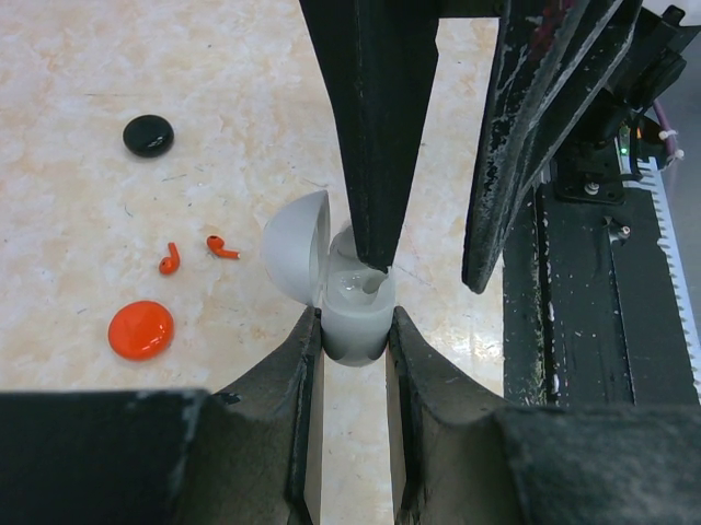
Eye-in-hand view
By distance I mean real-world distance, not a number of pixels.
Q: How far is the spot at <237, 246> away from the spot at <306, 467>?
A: 0.331 m.
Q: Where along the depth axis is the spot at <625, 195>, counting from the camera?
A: 0.429 m.
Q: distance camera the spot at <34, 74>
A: 0.489 m.
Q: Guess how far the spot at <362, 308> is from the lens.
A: 0.111 m.
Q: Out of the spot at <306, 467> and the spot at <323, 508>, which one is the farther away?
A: The spot at <323, 508>.
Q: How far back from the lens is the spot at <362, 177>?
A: 0.097 m.
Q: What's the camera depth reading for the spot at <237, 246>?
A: 0.396 m.
